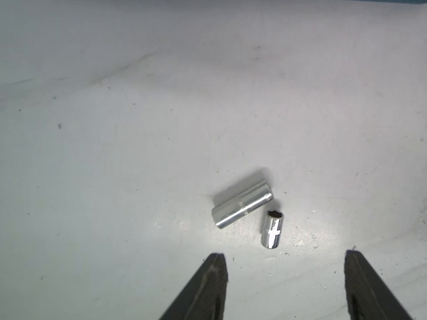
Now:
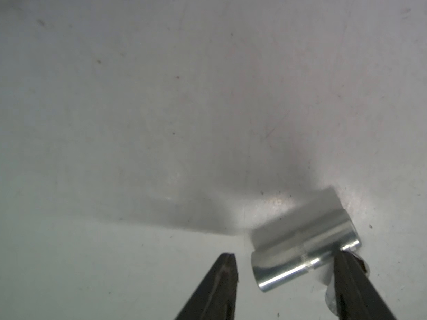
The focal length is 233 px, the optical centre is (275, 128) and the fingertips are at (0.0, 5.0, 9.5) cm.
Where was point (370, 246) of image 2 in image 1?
[287, 206]
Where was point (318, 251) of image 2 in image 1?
[249, 202]
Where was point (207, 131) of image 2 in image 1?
[186, 136]
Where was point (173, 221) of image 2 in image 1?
[167, 190]
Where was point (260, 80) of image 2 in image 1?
[213, 109]
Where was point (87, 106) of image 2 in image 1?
[126, 126]
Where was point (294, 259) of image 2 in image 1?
[236, 208]
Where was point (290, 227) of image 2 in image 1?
[235, 192]
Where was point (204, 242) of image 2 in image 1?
[185, 204]
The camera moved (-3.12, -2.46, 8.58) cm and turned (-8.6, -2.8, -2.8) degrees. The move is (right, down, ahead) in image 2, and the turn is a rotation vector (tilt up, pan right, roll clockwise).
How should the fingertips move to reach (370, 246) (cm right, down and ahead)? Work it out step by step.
Same point in image 1: (287, 206)
Lens distortion: small
With the camera's turn undone = (287, 206) rotated by (8.6, 2.8, 2.8) degrees = (295, 170)
Shift in y = 170 - 246 = -76 px
Pixels from centre = 170 - 128 = 42 px
Depth = (focal length · move down - pixels from centre · move ahead) / shift = (233 · (-2.46) - 42 · 8.58) / (-76) = (-573.18 - 360.36) / (-76) = -933.54 / (-76) = 12.3 cm
Right of the camera ≈ 5.0 cm
Down from the camera ≈ 5.8 cm
From the fingertips = (right, down, depth) - fingertips = (5.0, 5.8, 12.3) - (0.0, 5.0, 9.5) = (5.0, 0.8, 2.8) cm
Between the fingers? no
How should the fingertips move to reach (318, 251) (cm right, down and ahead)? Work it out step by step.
Same point in image 1: (249, 202)
Lens distortion: small
With the camera's turn undone = (249, 202) rotated by (8.6, 2.8, 2.8) degrees = (259, 164)
Shift in y = 164 - 251 = -87 px
Pixels from centre = 164 - 128 = 36 px
Depth = (focal length · move down - pixels from centre · move ahead) / shift = (233 · (-2.46) - 36 · 8.58) / (-87) = (-573.18 - 308.88) / (-87) = -882.06 / (-87) = 10.1 cm
Right of the camera ≈ 1.8 cm
Down from the camera ≈ 5.0 cm
From the fingertips = (right, down, depth) - fingertips = (1.8, 5.0, 10.1) - (0.0, 5.0, 9.5) = (1.8, 0.0, 0.6) cm
Between the fingers? maybe
